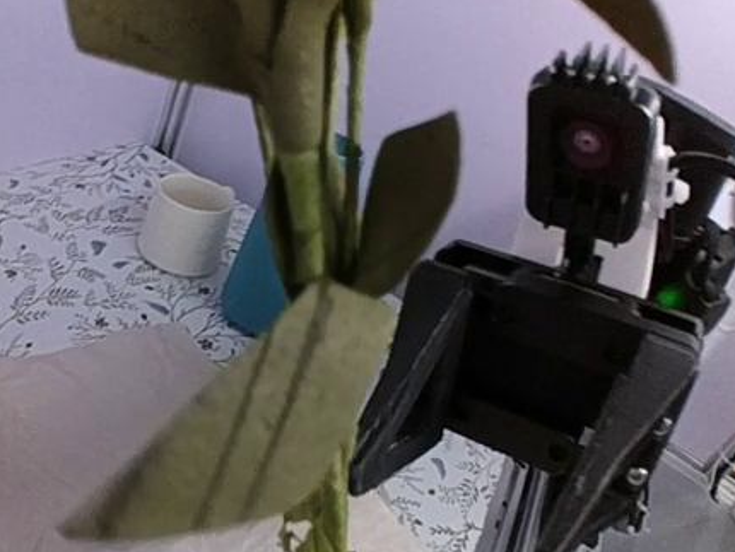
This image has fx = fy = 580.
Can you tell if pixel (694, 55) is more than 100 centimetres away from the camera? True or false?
false
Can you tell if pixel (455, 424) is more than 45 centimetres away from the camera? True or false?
false
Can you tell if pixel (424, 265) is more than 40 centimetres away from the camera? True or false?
false
